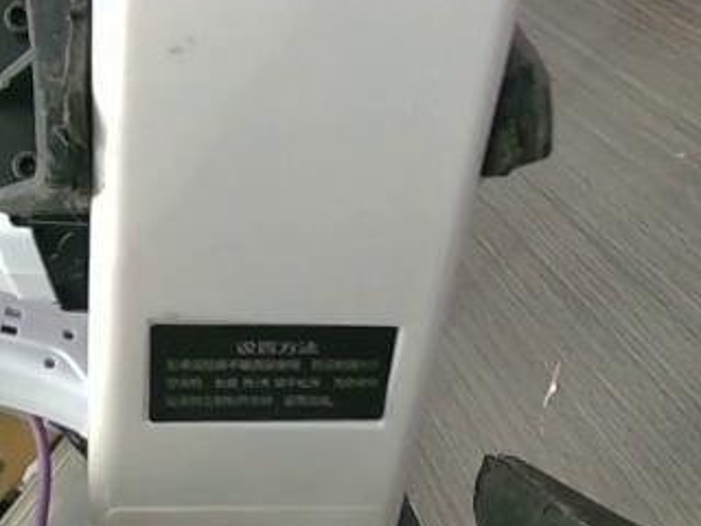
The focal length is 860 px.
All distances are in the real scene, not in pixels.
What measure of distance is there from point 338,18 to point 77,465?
0.79m

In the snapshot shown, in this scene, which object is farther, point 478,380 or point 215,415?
point 478,380

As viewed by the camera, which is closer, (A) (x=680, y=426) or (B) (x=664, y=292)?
(A) (x=680, y=426)

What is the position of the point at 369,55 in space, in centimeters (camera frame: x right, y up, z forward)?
(0.2, 2.5, 10.7)

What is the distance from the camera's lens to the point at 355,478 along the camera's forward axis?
13.3cm

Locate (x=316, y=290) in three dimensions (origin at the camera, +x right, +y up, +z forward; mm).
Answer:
(-5, -4, 118)

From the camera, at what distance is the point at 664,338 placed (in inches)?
15.38

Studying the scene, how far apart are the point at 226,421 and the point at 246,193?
35mm

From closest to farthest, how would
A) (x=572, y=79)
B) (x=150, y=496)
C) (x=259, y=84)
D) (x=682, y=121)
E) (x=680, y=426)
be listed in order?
(x=259, y=84) < (x=150, y=496) < (x=680, y=426) < (x=682, y=121) < (x=572, y=79)

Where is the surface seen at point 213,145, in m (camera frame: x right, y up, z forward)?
(-0.017, 0.014, 0.108)

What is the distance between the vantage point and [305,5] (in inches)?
4.07

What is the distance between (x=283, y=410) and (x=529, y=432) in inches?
12.44

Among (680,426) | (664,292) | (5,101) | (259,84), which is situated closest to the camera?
(259,84)

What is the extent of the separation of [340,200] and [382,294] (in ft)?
0.05

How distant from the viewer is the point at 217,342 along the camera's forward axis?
0.12m

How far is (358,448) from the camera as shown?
0.13 metres

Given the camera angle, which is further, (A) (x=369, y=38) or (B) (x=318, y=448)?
(B) (x=318, y=448)

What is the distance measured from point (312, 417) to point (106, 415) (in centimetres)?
3.1

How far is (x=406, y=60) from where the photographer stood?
0.357 feet

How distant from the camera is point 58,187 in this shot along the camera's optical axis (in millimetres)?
109

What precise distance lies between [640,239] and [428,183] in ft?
1.10

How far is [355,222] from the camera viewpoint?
0.379 feet

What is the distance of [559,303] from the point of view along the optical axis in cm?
44.7
